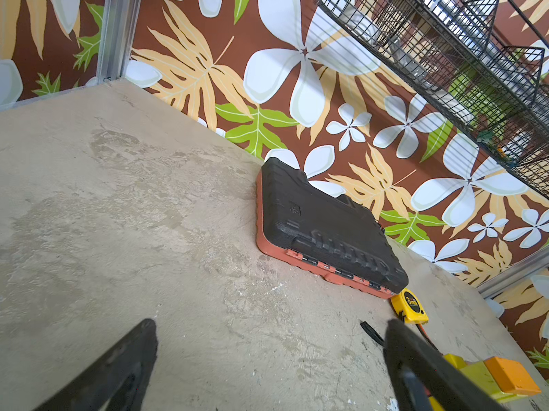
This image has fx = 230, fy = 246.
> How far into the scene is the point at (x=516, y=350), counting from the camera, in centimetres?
59.1 cm
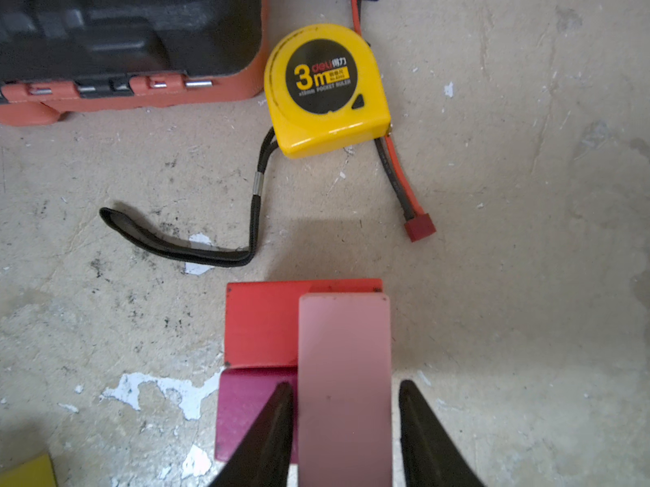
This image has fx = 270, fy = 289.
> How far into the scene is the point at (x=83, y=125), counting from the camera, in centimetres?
16.8 cm
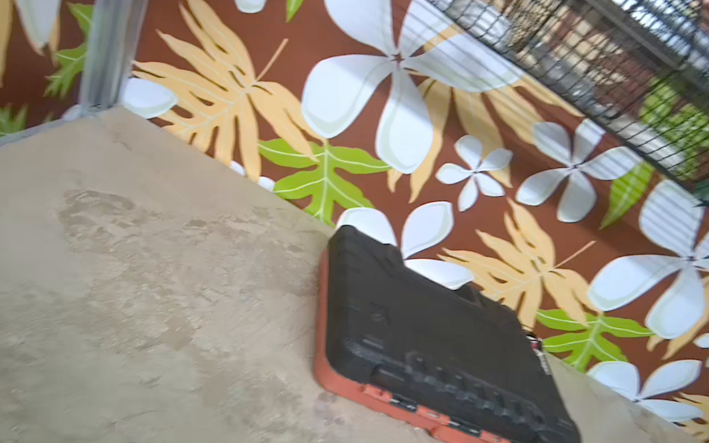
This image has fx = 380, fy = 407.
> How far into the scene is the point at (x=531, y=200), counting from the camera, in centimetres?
56.2 cm
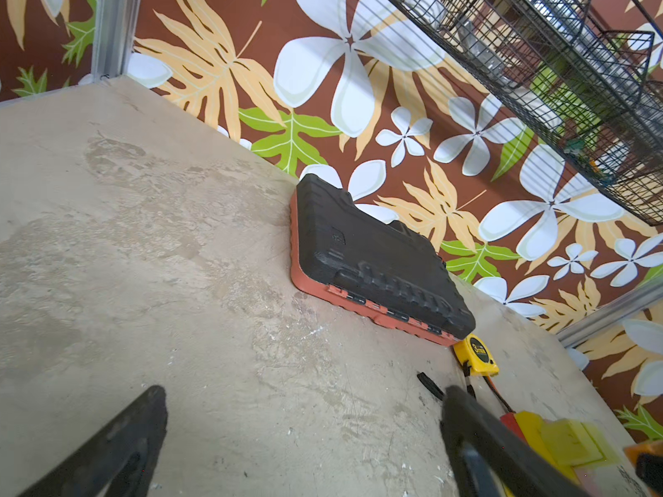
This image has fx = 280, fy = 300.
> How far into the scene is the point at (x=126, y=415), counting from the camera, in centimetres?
7.1 cm
